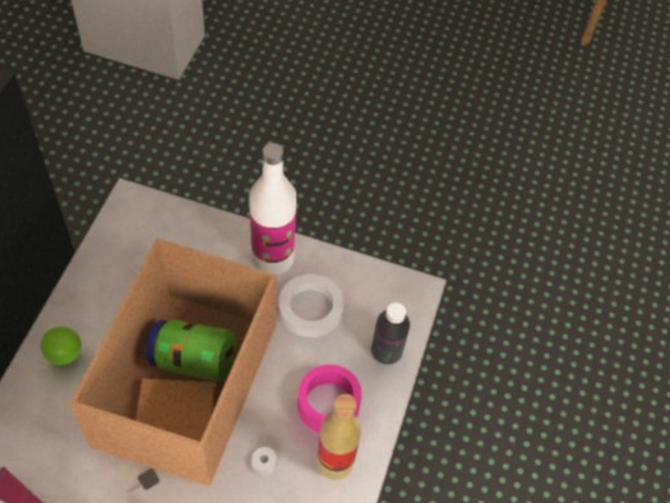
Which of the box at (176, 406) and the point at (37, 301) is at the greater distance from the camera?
I think the point at (37, 301).
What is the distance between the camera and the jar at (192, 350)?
Maybe 1.44 metres.
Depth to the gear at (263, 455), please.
That's 1.44 metres.
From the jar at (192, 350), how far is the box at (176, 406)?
Around 0.10 metres.
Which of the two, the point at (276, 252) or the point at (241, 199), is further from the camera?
Farther: the point at (241, 199)
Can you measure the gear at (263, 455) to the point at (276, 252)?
I get 0.35 metres.
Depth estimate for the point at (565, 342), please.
Depth: 2.34 metres.
